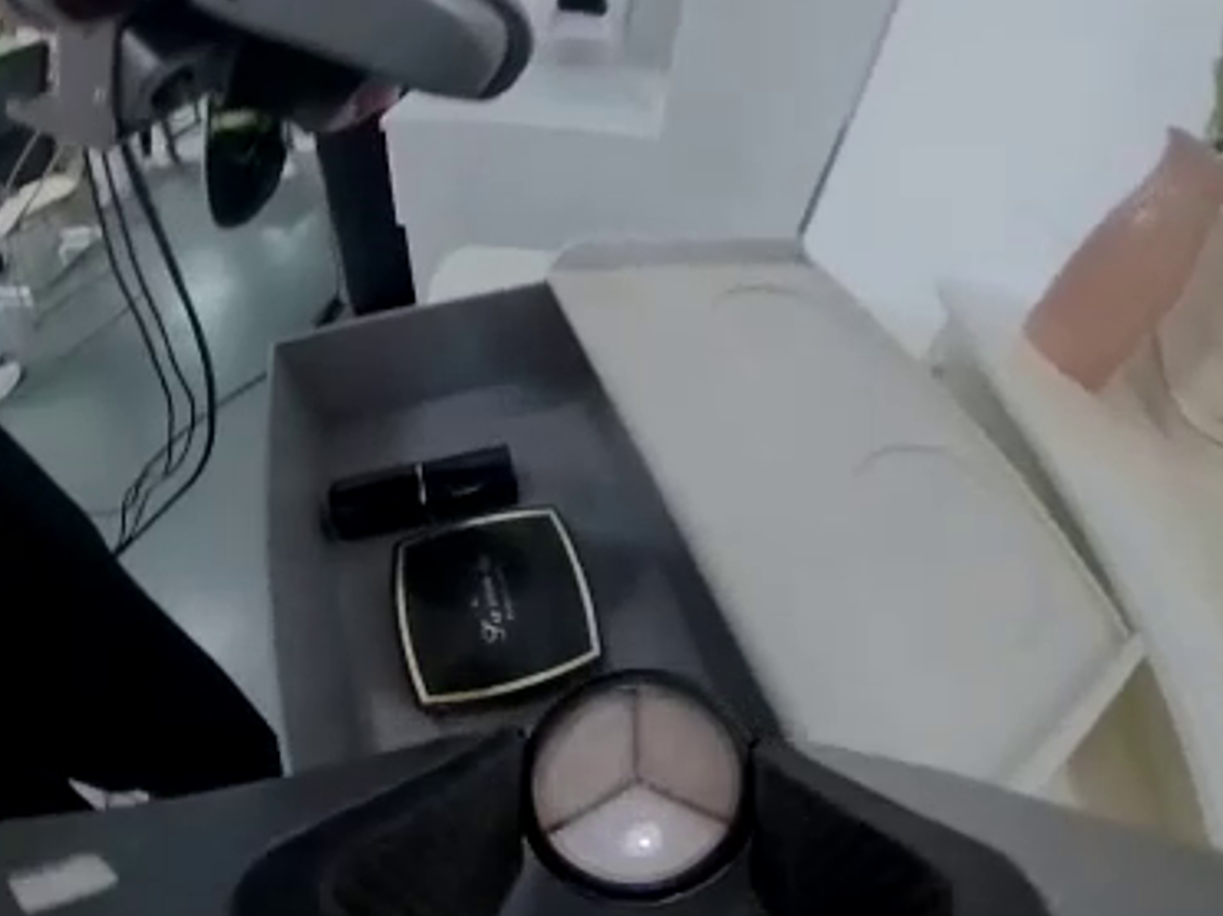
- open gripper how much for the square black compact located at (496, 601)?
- 6.6 cm
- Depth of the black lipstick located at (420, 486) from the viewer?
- 18.5 cm
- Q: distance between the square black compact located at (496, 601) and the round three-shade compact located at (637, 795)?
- 9.0 cm
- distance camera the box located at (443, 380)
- 22.2 cm
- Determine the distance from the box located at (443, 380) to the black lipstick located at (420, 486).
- 6.3 cm
